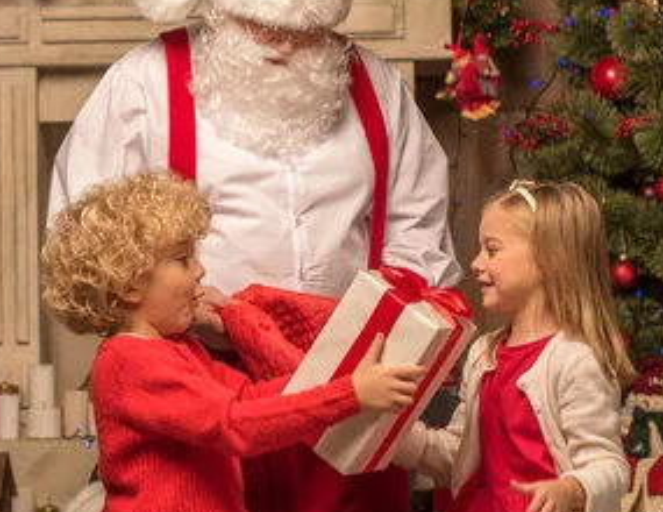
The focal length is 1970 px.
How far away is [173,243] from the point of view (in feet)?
10.7

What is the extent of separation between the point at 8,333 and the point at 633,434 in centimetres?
169

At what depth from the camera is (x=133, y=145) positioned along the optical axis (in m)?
3.94

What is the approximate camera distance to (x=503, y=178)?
5.72 m

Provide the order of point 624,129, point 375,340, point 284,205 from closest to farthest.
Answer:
1. point 375,340
2. point 284,205
3. point 624,129

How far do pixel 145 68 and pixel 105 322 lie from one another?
829 mm

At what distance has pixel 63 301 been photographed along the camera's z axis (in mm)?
3296

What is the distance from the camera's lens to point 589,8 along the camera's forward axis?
5010mm

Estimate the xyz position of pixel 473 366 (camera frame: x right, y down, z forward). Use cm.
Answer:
(26, 20, 357)

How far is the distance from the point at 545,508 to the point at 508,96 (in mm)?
2664

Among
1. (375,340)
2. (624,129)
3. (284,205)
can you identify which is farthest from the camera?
(624,129)

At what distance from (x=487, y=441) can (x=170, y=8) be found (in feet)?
3.91

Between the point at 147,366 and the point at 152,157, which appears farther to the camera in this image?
the point at 152,157

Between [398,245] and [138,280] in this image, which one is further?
[398,245]

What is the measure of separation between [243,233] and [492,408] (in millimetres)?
661

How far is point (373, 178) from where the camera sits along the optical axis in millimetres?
3996

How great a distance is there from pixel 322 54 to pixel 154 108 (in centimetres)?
35

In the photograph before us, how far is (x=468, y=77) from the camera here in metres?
5.04

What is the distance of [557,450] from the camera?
11.1ft

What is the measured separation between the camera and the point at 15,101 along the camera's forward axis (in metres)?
5.28

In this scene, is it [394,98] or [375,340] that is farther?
[394,98]

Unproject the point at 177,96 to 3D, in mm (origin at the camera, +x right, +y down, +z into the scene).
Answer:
(-309, -321, 3951)

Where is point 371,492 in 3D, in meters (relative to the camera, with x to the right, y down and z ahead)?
(0.07, 0.44, 3.67)
